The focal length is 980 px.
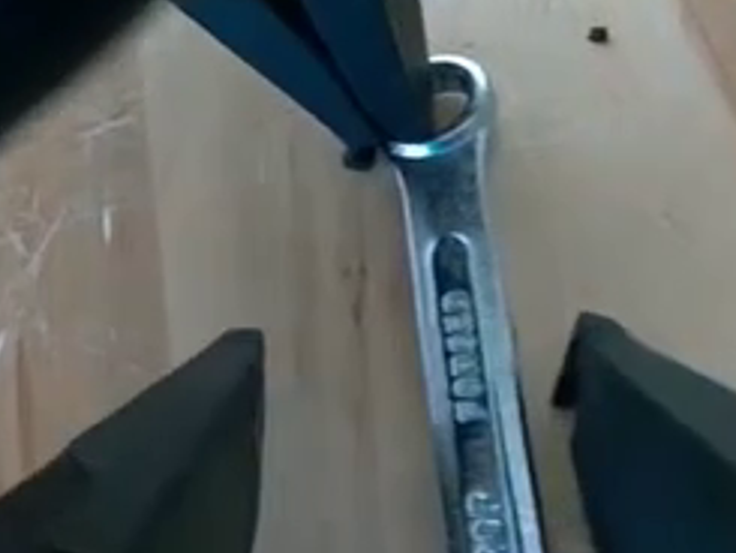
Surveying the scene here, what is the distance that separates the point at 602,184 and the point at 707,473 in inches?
1.62

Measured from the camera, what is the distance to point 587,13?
11.9cm

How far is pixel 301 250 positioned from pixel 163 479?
49 mm

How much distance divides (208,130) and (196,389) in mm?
51

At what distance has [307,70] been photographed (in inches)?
4.53

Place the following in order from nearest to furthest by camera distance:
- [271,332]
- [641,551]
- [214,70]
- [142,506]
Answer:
[142,506] → [641,551] → [271,332] → [214,70]

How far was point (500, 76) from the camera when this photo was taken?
11.7 cm

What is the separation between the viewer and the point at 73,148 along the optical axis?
135 millimetres

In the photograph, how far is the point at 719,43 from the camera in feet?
0.371

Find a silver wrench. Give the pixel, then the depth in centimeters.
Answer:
(473, 443), 10.0 centimeters

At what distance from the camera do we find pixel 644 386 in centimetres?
8.9

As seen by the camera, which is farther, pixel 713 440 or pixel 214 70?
pixel 214 70

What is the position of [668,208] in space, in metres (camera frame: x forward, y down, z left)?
(0.106, -0.007, -0.033)

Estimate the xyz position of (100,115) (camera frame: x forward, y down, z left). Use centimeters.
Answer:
(13.6, -2.3, 3.8)

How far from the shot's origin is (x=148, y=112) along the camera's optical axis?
0.435 ft

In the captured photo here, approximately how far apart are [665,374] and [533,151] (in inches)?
1.28

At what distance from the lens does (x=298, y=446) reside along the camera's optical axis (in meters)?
0.104

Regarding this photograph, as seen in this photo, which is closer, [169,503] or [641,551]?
[169,503]
